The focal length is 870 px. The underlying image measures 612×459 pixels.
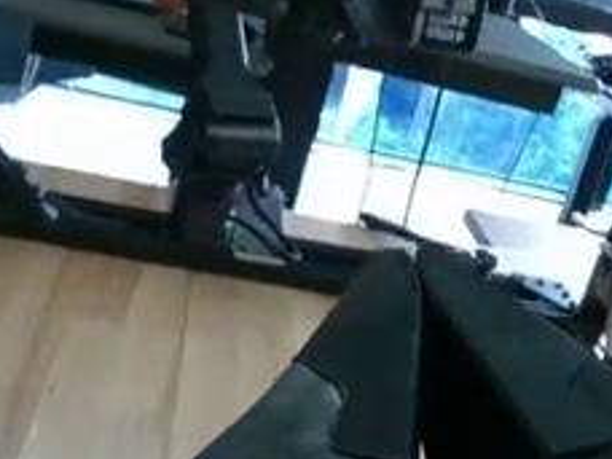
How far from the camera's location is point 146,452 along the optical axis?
21.88 inches

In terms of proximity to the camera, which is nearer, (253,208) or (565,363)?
(565,363)

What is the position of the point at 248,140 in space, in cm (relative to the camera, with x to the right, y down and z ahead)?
(-4.9, -7.7, 74.1)

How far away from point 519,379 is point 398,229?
0.909 m

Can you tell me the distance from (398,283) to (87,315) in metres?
0.616

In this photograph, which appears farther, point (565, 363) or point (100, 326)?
point (100, 326)

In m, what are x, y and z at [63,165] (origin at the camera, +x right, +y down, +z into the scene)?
(-0.260, -0.071, 0.939)

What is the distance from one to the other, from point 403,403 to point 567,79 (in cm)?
112.5

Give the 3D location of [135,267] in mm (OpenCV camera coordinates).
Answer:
(-148, 31, 772)

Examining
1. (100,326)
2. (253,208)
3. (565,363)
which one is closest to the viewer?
(565,363)

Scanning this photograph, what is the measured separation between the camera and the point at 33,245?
764mm

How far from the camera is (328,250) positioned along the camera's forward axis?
2.812 ft

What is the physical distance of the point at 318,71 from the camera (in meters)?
1.078

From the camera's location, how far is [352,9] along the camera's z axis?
0.485 metres

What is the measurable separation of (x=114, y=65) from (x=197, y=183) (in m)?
0.374

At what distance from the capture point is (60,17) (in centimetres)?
107.1

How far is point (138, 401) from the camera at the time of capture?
0.599m

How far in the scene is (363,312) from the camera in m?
0.085

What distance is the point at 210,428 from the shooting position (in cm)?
59.3

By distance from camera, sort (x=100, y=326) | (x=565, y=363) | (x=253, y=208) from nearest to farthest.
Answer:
(x=565, y=363) → (x=100, y=326) → (x=253, y=208)

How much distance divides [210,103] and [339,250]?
215mm
